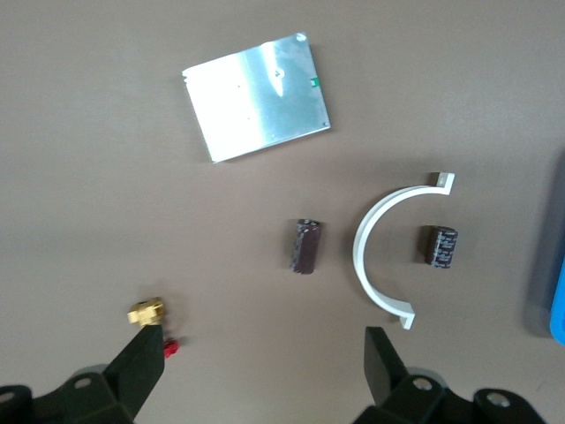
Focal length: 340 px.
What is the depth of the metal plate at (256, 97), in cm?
34.8
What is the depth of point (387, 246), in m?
0.431
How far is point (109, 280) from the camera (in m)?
0.437
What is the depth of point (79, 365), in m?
0.463
